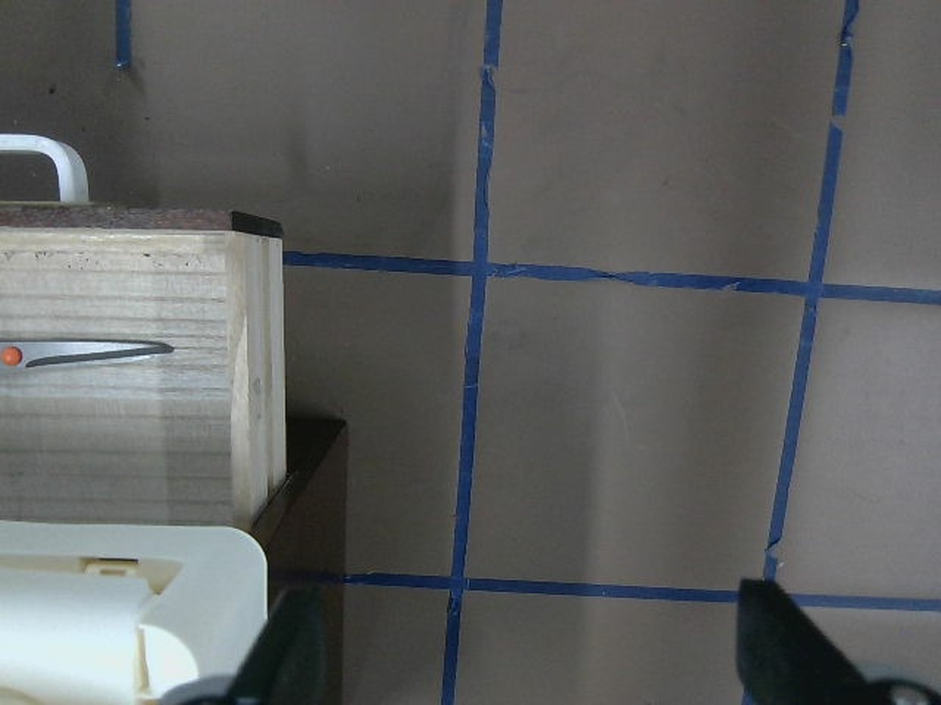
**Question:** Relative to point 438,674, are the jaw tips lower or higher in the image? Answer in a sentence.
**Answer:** The jaw tips are higher in the image.

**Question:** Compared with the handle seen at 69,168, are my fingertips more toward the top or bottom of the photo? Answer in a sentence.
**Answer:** The fingertips are nearer the bottom of the photo than the handle seen at 69,168.

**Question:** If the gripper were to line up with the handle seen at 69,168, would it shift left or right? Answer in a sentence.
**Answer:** From the hand's current position, the handle seen at 69,168 is to the left.

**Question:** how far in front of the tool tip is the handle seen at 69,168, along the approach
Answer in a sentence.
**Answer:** Along the tool axis, the handle seen at 69,168 sits beyond the tool tip by 21.3 cm.

